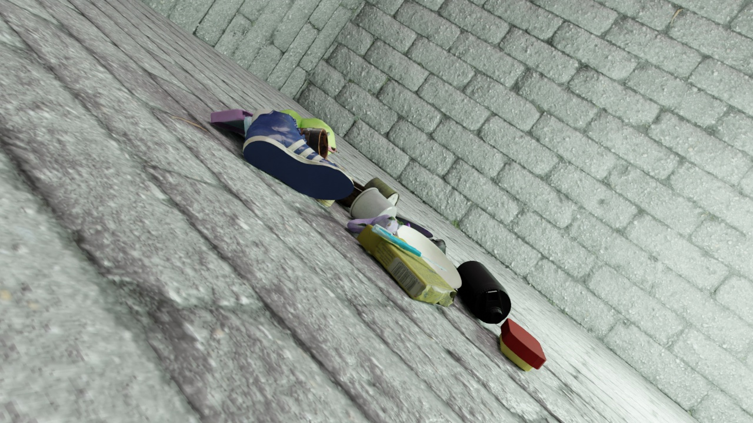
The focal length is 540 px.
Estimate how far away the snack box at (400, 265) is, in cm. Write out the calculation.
Edge pixels: (367, 225), (444, 306)
True size parallel to the image plane: about 20.5 cm
Size in pixels = sqrt((444 - 367)^2 + (306 - 225)^2) = 112 px
Distance from the camera = focal length * true size / size in pixels = 540 * 20.5 / 112 = 98.8 cm
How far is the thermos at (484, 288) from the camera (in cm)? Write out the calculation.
Edge pixels: (459, 265), (503, 320)
True size parallel to the image plane: about 15.3 cm
Size in pixels = sqrt((503 - 459)^2 + (320 - 265)^2) = 70 px
Distance from the camera = focal length * true size / size in pixels = 540 * 15.3 / 70 = 118.0 cm
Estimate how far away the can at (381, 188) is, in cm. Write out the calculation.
Edge pixels: (368, 181), (398, 199)
True size parallel to the image plane: about 9.3 cm
Size in pixels = sqrt((398 - 368)^2 + (199 - 181)^2) = 35 px
Distance from the camera = focal length * true size / size in pixels = 540 * 9.3 / 35 = 143.5 cm
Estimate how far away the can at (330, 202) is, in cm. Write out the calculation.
Edge pixels: (348, 174), (322, 205)
True size parallel to the image plane: about 8.3 cm
Size in pixels = sqrt((348 - 322)^2 + (205 - 174)^2) = 40 px
Distance from the camera = focal length * true size / size in pixels = 540 * 8.3 / 40 = 112.0 cm
